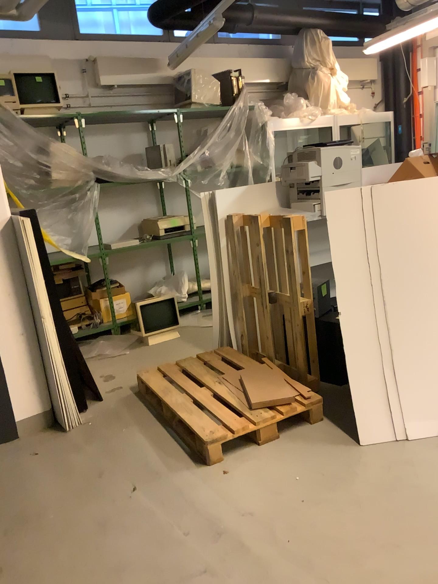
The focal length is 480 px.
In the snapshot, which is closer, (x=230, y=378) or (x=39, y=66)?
(x=230, y=378)

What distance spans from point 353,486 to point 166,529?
0.89m

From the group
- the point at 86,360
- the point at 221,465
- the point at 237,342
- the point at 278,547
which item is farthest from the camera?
the point at 86,360

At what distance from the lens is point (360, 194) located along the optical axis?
268cm

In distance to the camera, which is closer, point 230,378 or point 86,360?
point 230,378

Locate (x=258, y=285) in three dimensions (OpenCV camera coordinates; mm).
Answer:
(296, -3, 3605)

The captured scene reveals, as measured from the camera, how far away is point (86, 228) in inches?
185

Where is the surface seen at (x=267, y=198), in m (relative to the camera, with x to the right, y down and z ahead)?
(0.39, -0.69, 3.86)

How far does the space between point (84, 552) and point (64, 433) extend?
1.13 m

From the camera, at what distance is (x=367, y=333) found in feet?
8.84

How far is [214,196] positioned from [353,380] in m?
1.82

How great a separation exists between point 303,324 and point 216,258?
3.24 feet

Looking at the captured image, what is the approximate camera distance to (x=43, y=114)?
4.43 m

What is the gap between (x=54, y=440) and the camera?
3076 millimetres

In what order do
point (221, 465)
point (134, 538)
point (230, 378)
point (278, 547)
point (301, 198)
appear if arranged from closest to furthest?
point (278, 547)
point (134, 538)
point (221, 465)
point (230, 378)
point (301, 198)

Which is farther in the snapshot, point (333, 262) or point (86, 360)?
point (86, 360)

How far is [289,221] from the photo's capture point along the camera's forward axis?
3053mm

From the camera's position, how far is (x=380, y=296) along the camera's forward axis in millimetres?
2703

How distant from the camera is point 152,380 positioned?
342 centimetres

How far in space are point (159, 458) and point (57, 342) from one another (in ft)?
3.25

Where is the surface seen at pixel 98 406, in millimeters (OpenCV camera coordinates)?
(-862, 867, 3484)

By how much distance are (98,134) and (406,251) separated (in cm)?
328

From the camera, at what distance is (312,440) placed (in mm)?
2705
